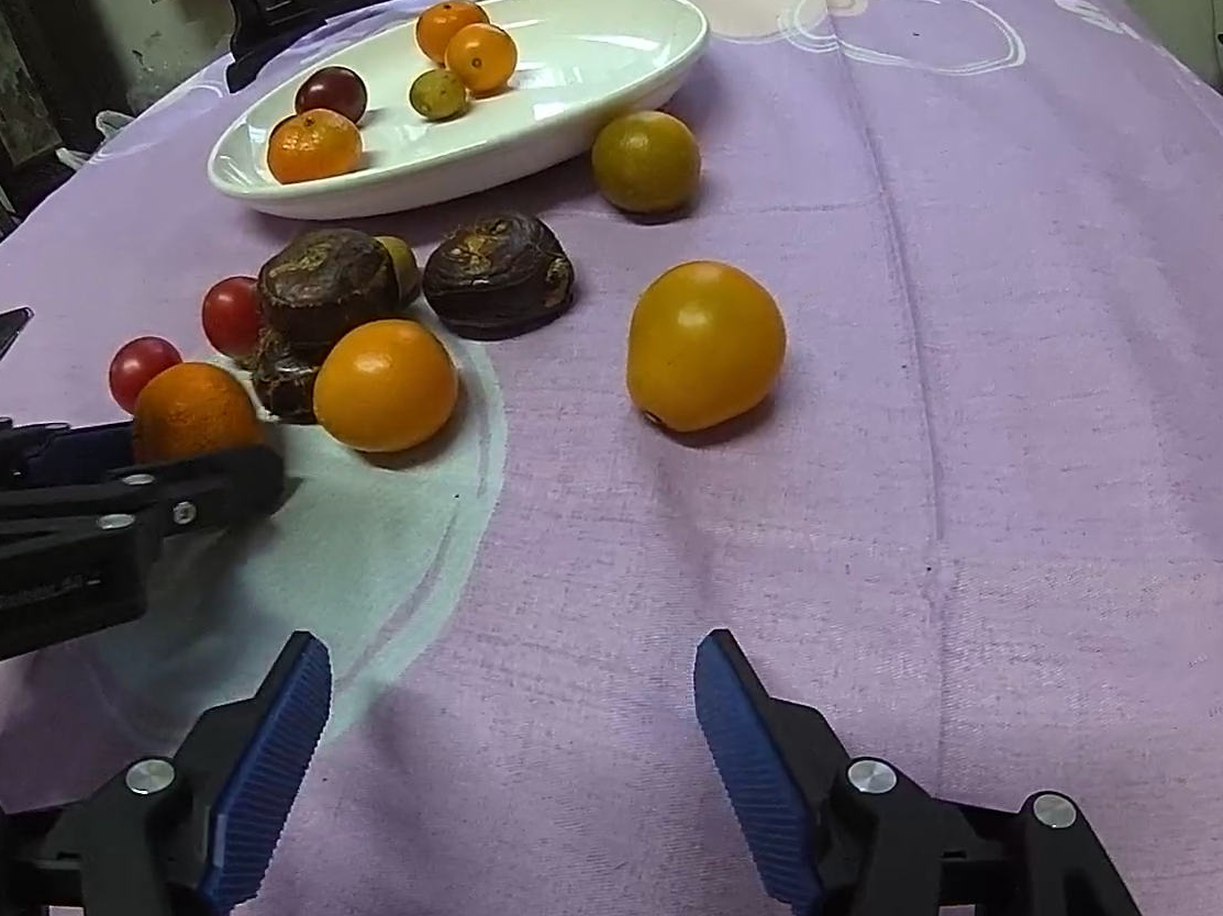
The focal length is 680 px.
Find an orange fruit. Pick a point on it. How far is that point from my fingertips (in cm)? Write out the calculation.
Where the fingertips would meet: pixel (520, 656), depth ≈ 12.9 cm
Orange fruit: pixel (386, 388), depth ≈ 16.4 cm
Ahead = object depth - fingertip depth = 16.4 - 12.9 = 3.5 cm
Right of the fingertips ≈ -3.3 cm
Down from the fingertips ≈ -5.6 cm
Distance = √(ahead² + right² + down²) = √(3.5² + (-3.3)² + (-5.6)²) = 7.4 cm
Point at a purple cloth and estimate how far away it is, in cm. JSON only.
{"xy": [1051, 511], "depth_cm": 11.8}
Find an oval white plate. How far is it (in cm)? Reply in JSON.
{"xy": [599, 55], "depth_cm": 31.2}
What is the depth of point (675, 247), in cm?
20.8
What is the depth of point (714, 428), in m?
0.16
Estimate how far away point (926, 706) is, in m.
0.11
